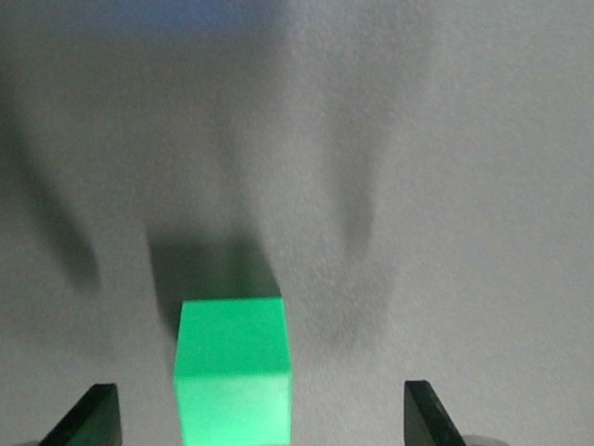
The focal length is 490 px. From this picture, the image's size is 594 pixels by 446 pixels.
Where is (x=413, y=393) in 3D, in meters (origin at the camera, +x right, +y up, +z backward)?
(0.033, -0.048, -0.137)

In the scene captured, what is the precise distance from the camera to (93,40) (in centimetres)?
11.9

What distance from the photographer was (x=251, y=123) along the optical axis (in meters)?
0.134

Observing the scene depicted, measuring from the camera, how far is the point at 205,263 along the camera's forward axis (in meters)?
0.155

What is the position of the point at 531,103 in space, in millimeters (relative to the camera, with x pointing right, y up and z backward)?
(67, 34, -140)

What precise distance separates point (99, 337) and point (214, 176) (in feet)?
0.238

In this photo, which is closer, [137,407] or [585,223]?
[585,223]

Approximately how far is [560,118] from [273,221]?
90mm

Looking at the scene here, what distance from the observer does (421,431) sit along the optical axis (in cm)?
12.8

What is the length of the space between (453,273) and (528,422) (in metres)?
0.100

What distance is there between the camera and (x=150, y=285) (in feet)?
0.514

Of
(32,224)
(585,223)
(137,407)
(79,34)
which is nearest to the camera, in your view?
(79,34)

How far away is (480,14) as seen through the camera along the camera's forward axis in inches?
4.95

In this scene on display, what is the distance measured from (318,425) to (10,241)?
0.444ft

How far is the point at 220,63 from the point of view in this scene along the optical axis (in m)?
0.125

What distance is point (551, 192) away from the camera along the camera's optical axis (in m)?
0.156

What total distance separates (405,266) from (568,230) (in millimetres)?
57

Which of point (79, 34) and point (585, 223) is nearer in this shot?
point (79, 34)

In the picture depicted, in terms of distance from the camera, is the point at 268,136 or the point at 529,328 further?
the point at 529,328

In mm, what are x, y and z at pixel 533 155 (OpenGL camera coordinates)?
(72, 21, -148)

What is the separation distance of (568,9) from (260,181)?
9.4cm

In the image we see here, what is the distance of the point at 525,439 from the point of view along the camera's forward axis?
22.3 cm

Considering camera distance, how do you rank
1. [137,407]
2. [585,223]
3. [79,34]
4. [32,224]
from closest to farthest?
[79,34]
[32,224]
[585,223]
[137,407]
